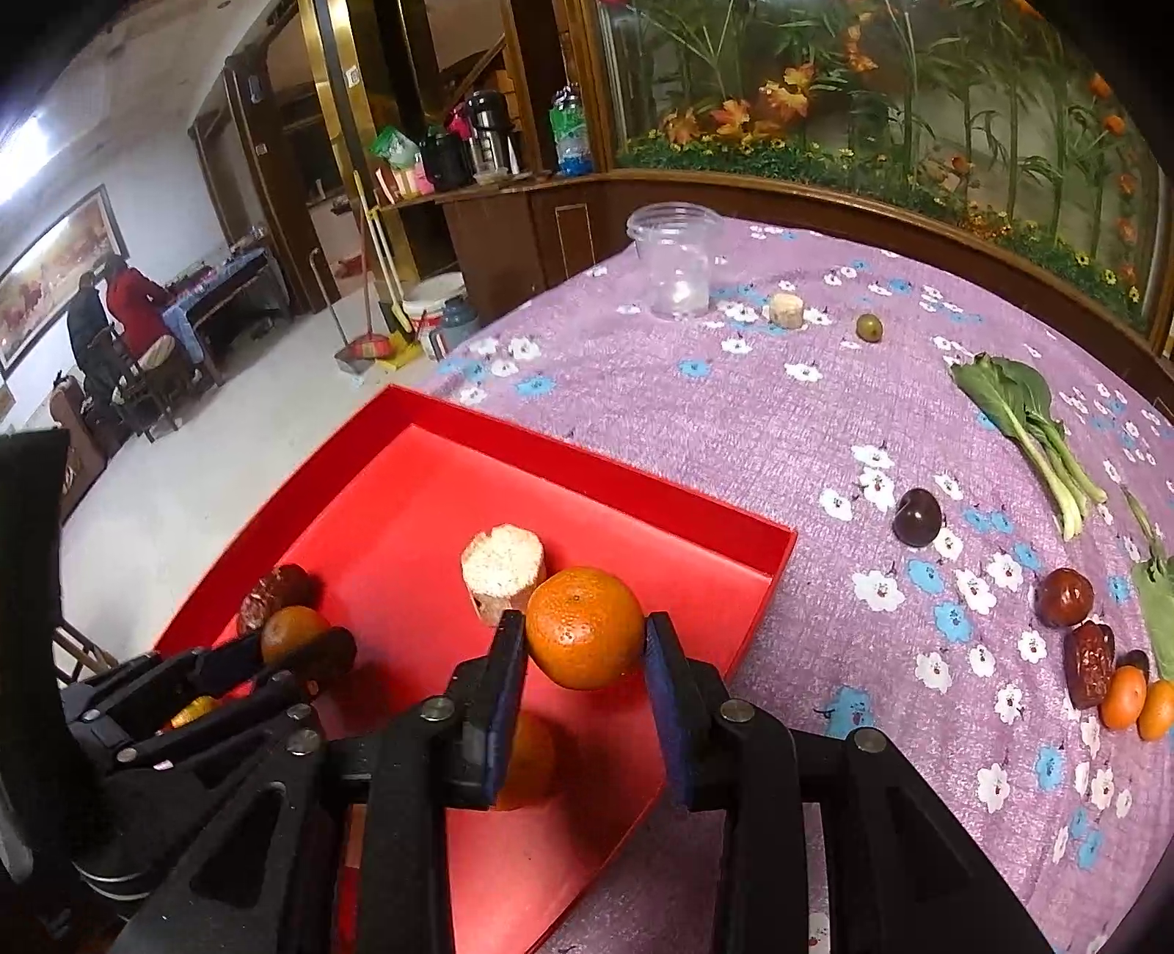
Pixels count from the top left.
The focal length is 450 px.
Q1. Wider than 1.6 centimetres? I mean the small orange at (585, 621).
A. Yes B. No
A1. A

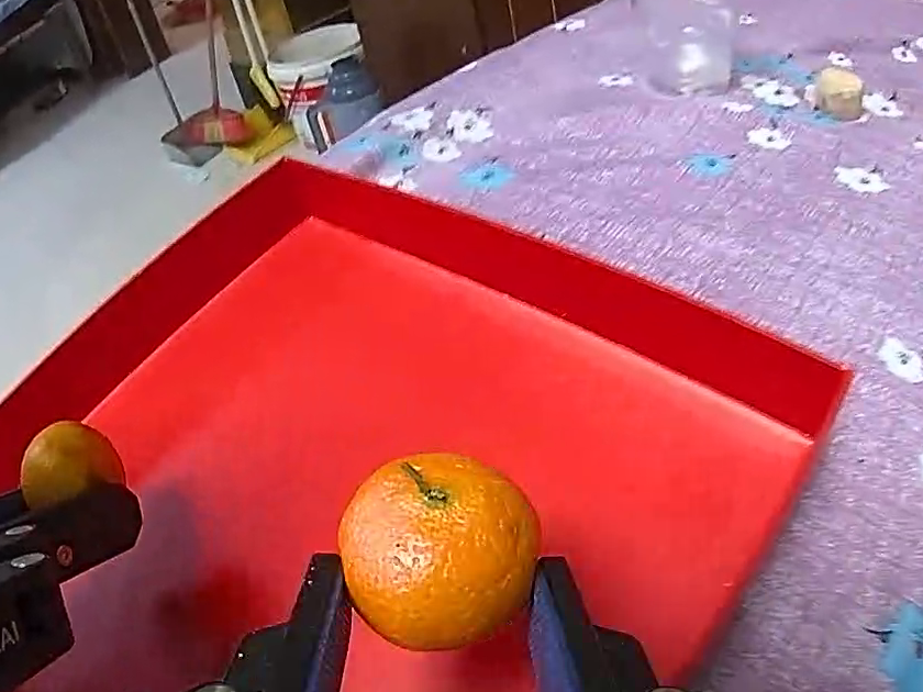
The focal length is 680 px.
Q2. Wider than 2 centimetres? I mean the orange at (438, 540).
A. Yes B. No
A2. A

